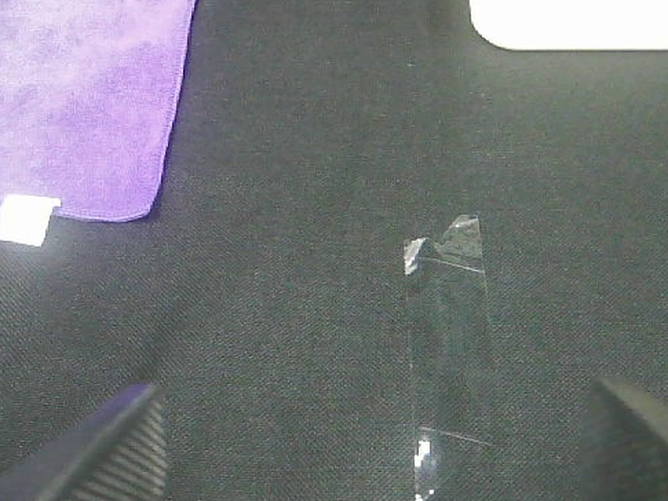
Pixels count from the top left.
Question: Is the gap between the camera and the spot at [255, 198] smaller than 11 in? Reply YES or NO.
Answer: NO

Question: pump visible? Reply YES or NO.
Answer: NO

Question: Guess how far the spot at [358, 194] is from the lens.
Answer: approximately 15.4 in

